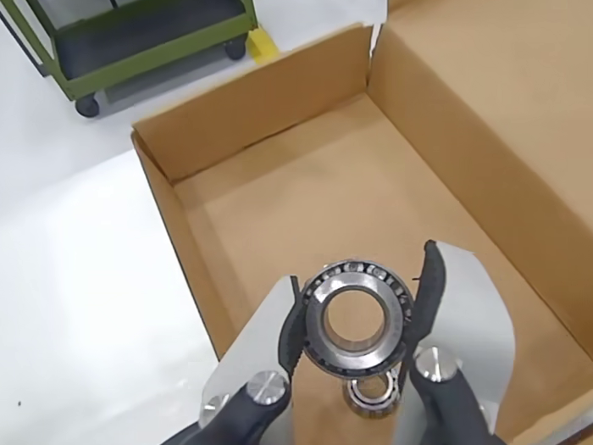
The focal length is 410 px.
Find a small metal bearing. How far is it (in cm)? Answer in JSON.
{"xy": [340, 358], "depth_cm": 11.7}
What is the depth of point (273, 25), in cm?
142.5
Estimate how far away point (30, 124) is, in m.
1.336
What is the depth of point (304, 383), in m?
0.265
